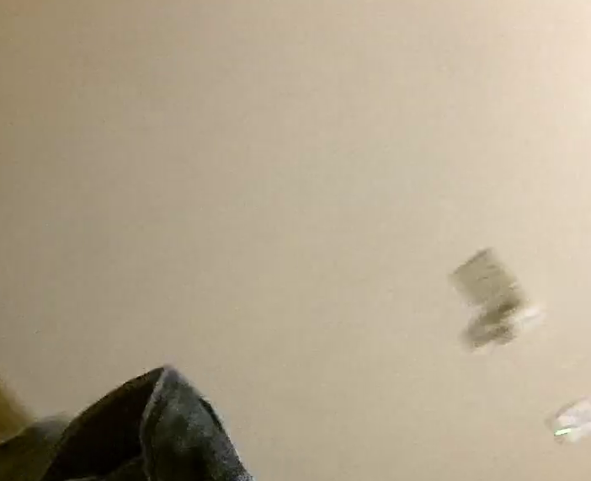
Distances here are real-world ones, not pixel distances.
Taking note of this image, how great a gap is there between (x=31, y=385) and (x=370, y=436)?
0.73m

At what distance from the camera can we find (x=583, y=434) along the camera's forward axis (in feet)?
3.87

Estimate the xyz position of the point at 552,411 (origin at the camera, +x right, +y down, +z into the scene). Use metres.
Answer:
(0.530, 0.324, 1.180)

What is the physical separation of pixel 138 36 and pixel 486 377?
921mm

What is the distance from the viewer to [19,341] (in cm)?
124.9

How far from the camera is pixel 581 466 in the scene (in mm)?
1189

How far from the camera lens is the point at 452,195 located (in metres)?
1.13

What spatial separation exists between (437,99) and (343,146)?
0.19 m

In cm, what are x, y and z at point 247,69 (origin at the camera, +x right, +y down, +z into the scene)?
(-8.1, -31.1, 111.8)

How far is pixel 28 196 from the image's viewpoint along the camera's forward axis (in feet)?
3.89

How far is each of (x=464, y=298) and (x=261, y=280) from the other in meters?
0.38

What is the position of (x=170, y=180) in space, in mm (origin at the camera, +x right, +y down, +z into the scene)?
(-229, -115, 1165)

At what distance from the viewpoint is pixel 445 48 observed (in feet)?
3.57

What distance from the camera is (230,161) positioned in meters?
1.15

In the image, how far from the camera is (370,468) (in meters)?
1.24

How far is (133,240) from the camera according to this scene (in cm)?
119.3

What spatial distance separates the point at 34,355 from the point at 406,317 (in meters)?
0.77

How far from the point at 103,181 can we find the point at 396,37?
60.5 cm
